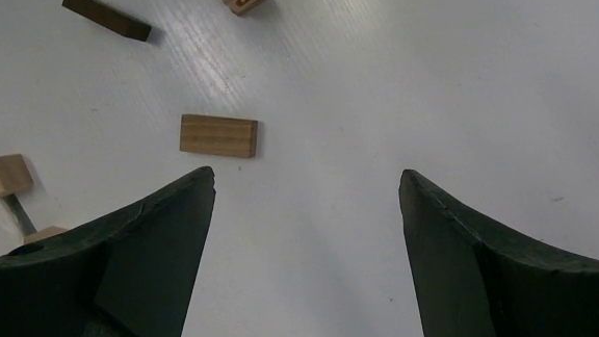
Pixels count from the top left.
If the tan cube at pixel (x=5, y=176) were pushed to the left in the image, would it end up nearer the photo's centre?
No.
If the robot must leave behind whichever item appears nearer the bottom of the photo, which of the dark brown block at pixel (x=86, y=6) or the tan cube at pixel (x=5, y=176) does it take?
The dark brown block.
In the camera image, does the dark brown block at pixel (x=86, y=6) fail to be on the gripper's left?
No.
